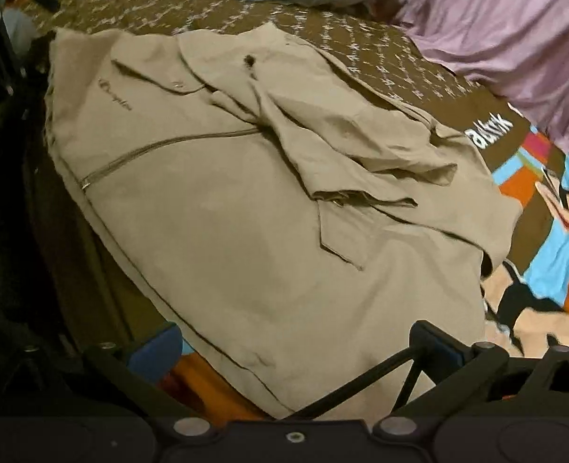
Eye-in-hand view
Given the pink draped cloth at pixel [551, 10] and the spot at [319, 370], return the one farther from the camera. pink draped cloth at pixel [551, 10]
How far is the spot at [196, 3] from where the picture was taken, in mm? 700
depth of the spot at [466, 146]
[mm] 470
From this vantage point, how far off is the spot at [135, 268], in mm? 203
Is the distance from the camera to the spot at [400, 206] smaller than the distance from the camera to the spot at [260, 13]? yes
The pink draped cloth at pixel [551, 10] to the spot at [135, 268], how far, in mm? 1405
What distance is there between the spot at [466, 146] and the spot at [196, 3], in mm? 685
